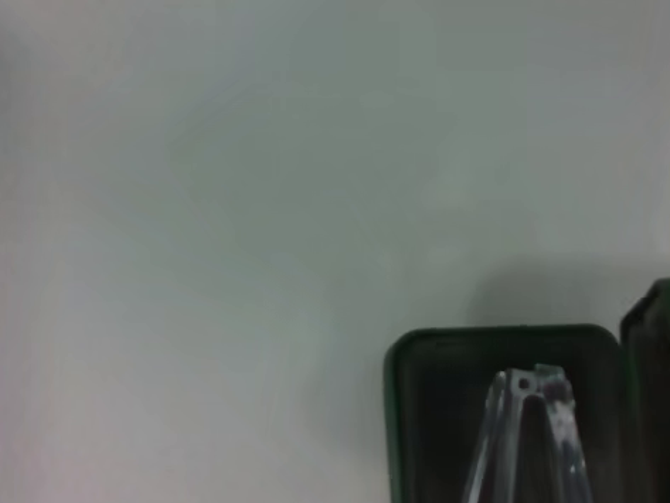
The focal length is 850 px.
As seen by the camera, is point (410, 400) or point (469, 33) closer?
point (410, 400)

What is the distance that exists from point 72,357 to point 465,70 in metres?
0.156

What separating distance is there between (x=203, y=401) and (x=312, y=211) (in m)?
0.067

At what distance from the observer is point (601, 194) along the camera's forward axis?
0.282 metres

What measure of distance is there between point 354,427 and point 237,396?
0.117 ft

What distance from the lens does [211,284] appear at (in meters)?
0.261

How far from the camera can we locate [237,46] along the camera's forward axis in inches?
11.12

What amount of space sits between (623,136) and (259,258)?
5.11 inches

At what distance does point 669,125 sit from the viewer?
29.1cm

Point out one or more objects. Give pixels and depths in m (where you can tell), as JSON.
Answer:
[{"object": "glasses", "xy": [577, 492]}, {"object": "case", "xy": [419, 455], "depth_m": 0.238}]

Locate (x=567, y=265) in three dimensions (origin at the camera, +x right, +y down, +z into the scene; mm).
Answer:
(74, 5, 274)

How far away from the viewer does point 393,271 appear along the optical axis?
26.8 cm

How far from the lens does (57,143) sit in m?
0.267

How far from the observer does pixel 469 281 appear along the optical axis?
269 millimetres

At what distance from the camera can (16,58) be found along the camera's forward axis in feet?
0.895

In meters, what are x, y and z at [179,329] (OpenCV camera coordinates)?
(-0.046, 0.023, 0.255)
